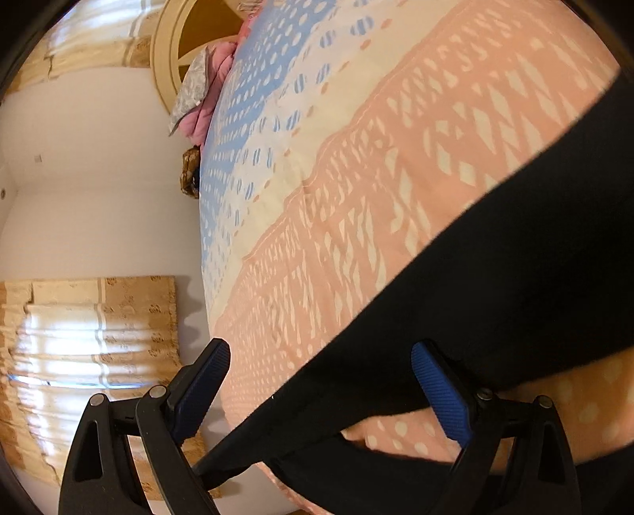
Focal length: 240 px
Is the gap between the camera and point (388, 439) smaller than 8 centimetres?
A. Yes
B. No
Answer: B
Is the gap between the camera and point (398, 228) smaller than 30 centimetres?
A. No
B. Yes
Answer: B
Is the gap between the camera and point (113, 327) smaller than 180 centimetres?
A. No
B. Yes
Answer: B
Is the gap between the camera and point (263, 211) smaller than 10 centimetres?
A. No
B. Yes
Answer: A
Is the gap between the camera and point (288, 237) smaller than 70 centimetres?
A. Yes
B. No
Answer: A
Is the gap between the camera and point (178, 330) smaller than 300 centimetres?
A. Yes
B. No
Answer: A
